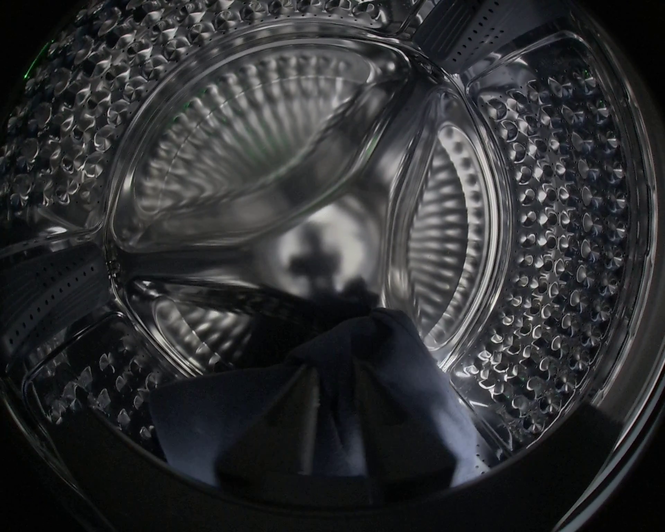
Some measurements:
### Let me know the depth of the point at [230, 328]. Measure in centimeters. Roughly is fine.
Approximately 18 centimeters

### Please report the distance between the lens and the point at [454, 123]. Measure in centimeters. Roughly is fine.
Approximately 15 centimeters

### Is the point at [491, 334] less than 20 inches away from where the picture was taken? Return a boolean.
True

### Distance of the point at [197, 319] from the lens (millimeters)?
Approximately 165 millimeters

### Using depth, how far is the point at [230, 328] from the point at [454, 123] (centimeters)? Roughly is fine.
Approximately 35 centimeters

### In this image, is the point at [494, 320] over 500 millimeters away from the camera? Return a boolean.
False

